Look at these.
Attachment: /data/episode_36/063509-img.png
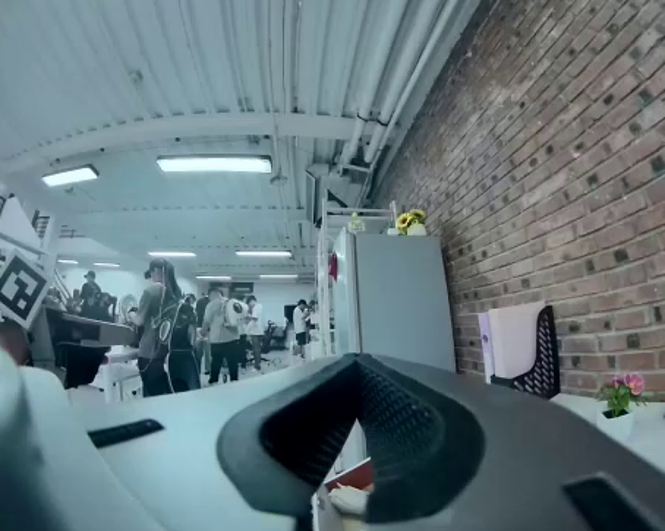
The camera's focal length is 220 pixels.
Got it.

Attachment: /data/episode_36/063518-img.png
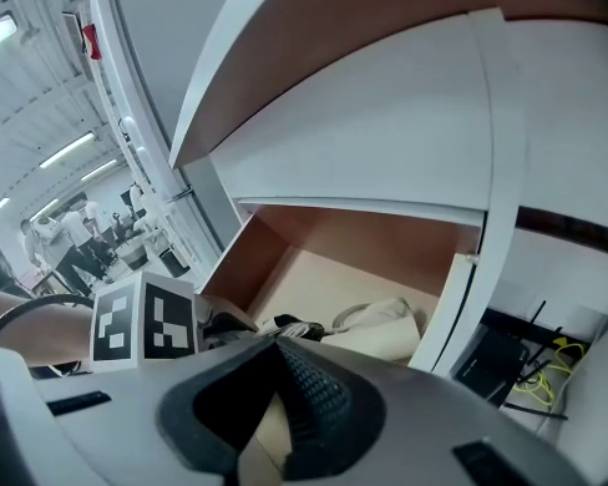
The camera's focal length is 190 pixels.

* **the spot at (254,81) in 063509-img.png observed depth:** 150 cm
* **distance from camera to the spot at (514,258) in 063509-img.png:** 71 cm
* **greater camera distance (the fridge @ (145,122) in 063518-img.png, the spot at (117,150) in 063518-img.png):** the spot at (117,150) in 063518-img.png
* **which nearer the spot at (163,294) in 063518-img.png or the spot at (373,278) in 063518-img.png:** the spot at (163,294) in 063518-img.png
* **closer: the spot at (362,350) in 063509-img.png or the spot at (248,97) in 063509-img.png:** the spot at (362,350) in 063509-img.png
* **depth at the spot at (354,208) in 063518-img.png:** 13 cm
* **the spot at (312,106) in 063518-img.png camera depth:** 10 cm
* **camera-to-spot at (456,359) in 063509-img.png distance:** 109 cm
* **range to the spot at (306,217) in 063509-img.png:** 376 cm
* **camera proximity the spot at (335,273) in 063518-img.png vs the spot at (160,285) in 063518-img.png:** the spot at (160,285) in 063518-img.png
